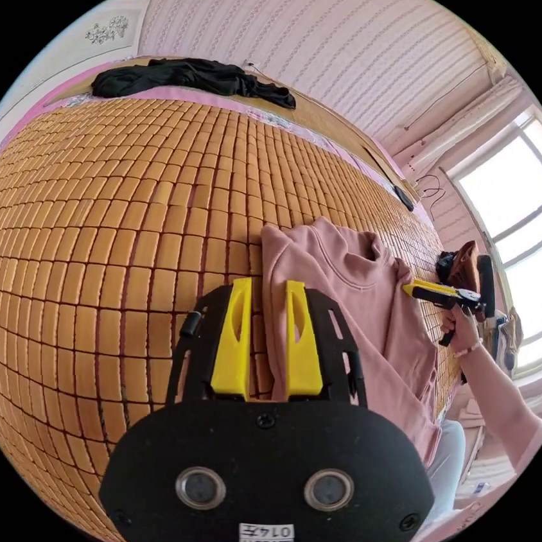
### Of the two, point (219,168) and point (317,145), which is closest to the camera?
point (219,168)

### I want to know how far point (275,147) is from the camera. Give it in cm. Roughly is fine.
approximately 37 cm

### Give me the range from the camera to point (351,137). Give it in cm. Roughly is fine.
approximately 85 cm

### Which one is deeper in the image, point (168,365) or point (266,155)?
point (266,155)

### Estimate the distance from the camera to point (332,168). Give it in cm. Roughly is fine.
approximately 46 cm

